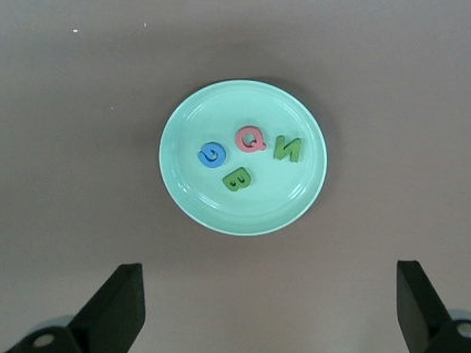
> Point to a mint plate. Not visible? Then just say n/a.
(x=196, y=184)
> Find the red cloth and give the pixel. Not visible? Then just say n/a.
n/a
